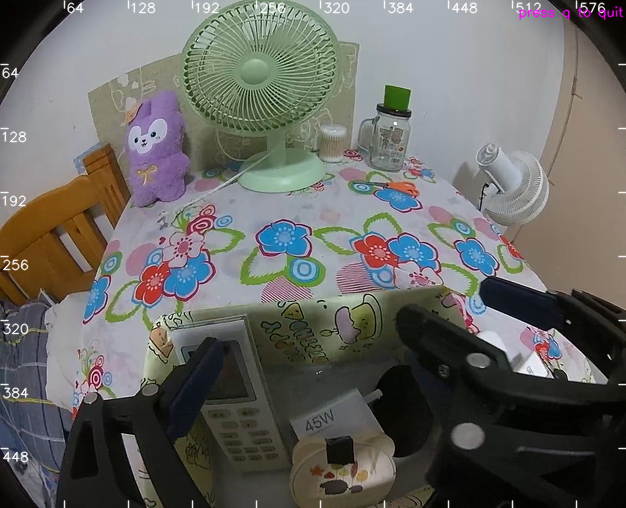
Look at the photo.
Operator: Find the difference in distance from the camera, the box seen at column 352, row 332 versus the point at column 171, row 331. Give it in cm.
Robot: By about 4.6 cm.
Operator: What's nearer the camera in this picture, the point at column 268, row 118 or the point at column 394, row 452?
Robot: It's the point at column 394, row 452.
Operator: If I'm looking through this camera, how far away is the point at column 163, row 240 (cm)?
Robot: It's about 31.5 cm away.
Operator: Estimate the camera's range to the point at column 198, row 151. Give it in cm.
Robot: Maybe 43.6 cm.
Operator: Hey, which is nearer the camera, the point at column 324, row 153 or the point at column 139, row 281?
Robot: The point at column 139, row 281 is in front.
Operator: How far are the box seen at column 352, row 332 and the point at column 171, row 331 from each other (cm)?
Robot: Close to 11.1 cm.
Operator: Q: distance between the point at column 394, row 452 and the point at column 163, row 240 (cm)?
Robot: About 38.8 cm, straight-line.
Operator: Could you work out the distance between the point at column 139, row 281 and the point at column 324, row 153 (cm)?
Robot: Just about 43.0 cm.
